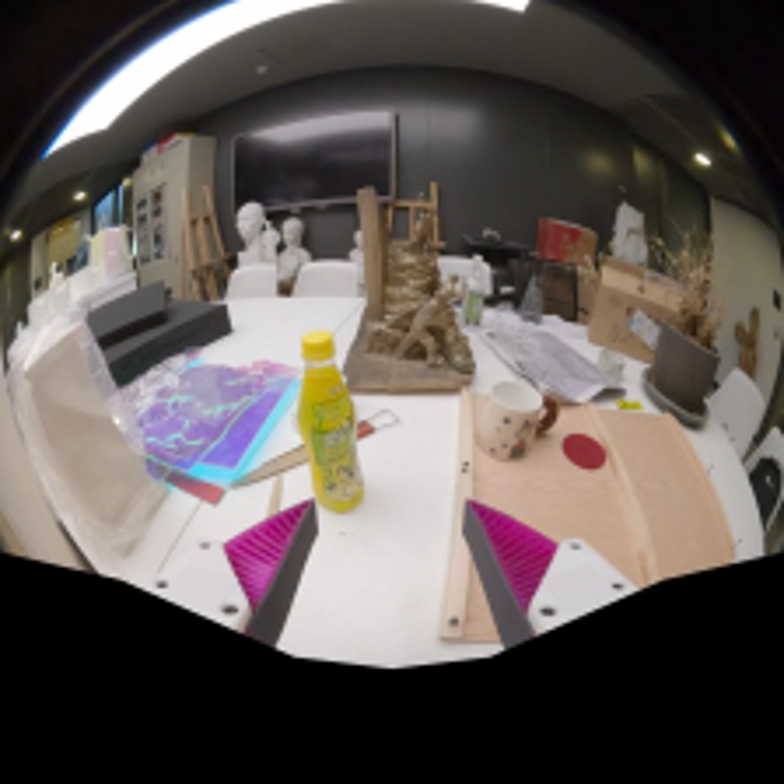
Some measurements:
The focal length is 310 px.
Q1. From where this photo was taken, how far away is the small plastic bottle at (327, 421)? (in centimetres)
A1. That's 29.3 cm.

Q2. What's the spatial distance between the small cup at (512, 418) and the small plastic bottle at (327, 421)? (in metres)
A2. About 0.256 m apart.

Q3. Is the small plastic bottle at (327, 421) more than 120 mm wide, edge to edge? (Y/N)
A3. N

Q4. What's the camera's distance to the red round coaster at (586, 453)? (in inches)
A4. Depth: 17.4 in.

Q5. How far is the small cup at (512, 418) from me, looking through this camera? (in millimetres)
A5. Around 404 mm.

